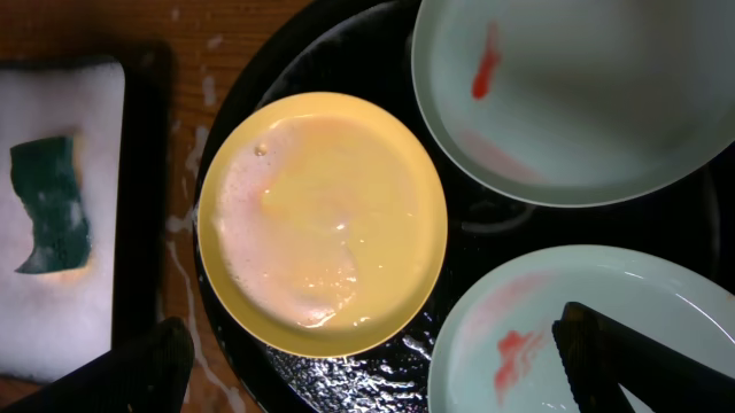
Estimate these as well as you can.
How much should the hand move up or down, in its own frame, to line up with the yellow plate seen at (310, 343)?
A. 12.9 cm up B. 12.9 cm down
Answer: B
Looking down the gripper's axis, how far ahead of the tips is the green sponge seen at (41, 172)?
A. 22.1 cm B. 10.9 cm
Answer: A
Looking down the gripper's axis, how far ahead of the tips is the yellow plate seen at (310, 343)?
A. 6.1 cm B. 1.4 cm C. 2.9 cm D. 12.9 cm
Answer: D
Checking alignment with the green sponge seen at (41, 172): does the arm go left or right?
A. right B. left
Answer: B
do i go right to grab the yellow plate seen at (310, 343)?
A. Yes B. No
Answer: B
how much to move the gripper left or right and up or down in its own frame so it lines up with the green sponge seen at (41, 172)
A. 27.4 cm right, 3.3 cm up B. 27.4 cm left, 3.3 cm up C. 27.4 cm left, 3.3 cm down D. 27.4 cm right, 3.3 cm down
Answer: C
